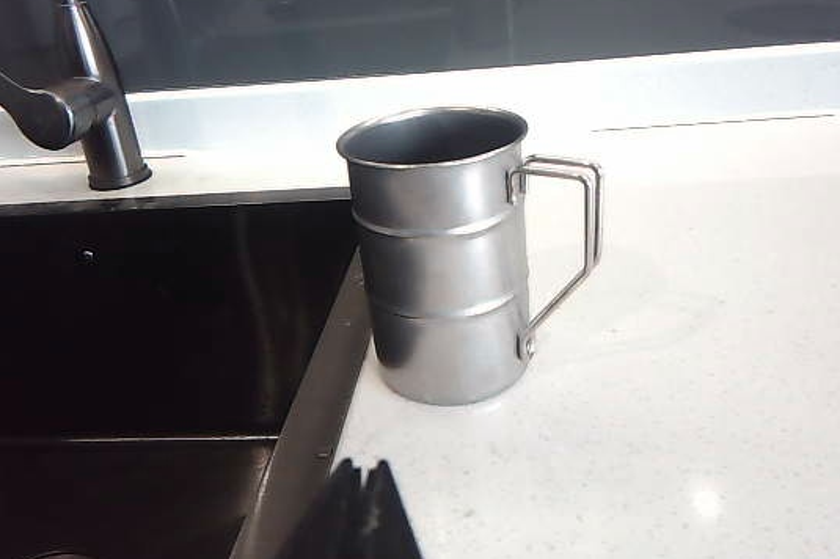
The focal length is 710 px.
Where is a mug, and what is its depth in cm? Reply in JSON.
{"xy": [445, 256], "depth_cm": 26.2}
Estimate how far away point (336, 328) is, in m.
0.351
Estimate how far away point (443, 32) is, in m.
0.599
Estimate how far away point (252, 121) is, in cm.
62.3
